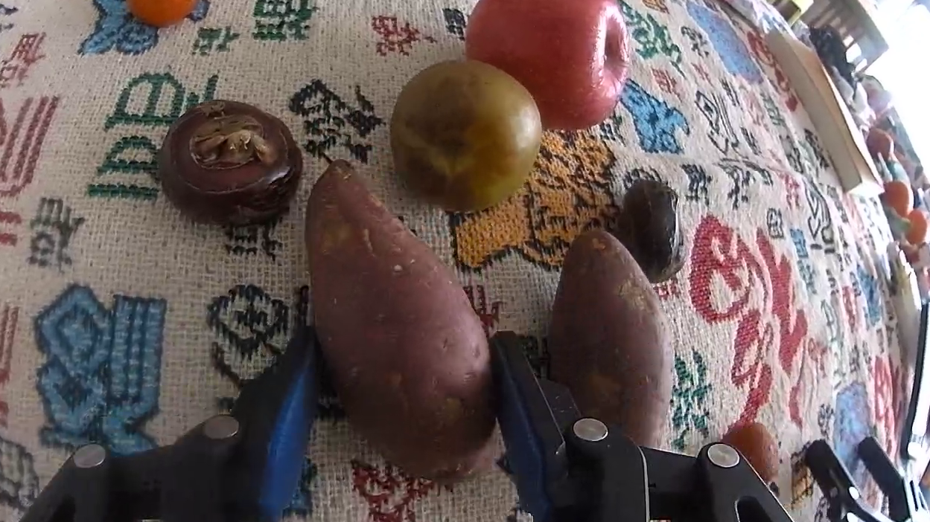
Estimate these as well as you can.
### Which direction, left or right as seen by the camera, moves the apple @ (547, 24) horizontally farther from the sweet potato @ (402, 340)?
Right.

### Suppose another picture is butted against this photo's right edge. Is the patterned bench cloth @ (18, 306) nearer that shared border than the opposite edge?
No.

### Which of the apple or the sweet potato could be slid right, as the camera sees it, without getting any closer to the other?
The apple.

